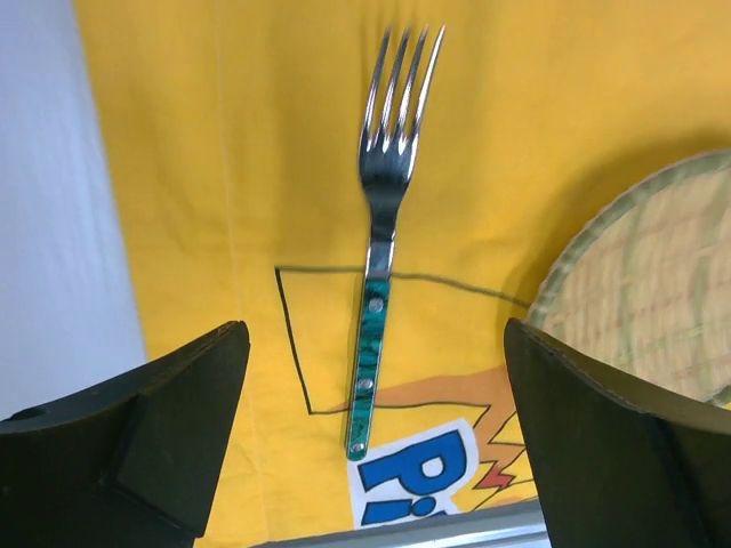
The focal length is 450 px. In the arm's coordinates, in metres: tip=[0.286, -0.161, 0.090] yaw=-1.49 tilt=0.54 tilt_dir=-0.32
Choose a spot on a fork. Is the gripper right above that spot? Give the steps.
Fork: pixel (386, 153)
Spot straight below the gripper: (345, 270)
Gap right in the picture ≈ 0.018 m
Gap up in the picture ≈ 0.052 m
Picture right, in the arm's axes = (cos(yaw), sin(yaw)) = (cos(-1.49), sin(-1.49)) = (0.081, -0.997)
Picture up, in the arm's axes = (-sin(yaw), cos(yaw)) = (0.997, 0.081)
Move = gap right × picture right + gap up × picture up = 0.018 × (0.081, -0.997) + 0.052 × (0.997, 0.081) = (0.053, -0.014) m
New position = tip + move = (0.286, -0.161) + (0.053, -0.014) = (0.339, -0.175) m
Length of the move = √(0.053² + (-0.014)²) = 0.055 m
Lined up (within 0.02 m)? 0.055 ≥ 0.02, so no
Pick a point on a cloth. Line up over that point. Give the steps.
Cloth: pixel (232, 99)
Spot straight below the gripper: (345, 270)
Gap right in the picture ≈ -0.040 m
Gap up in the picture ≈ 0.073 m
Picture right, in the arm's axes = (cos(yaw), sin(yaw)) = (cos(-1.49), sin(-1.49)) = (0.081, -0.997)
Picture up, in the arm's axes = (-sin(yaw), cos(yaw)) = (0.997, 0.081)
Move = gap right × picture right + gap up × picture up = -0.040 × (0.081, -0.997) + 0.073 × (0.997, 0.081) = (0.070, 0.046) m
New position = tip + move = (0.286, -0.161) + (0.070, 0.046) = (0.356, -0.115) m
Length of the move = √(0.070² + 0.046²) = 0.084 m
Lined up to begin with (within 0.02 m)? 0.084 ≥ 0.02, so no
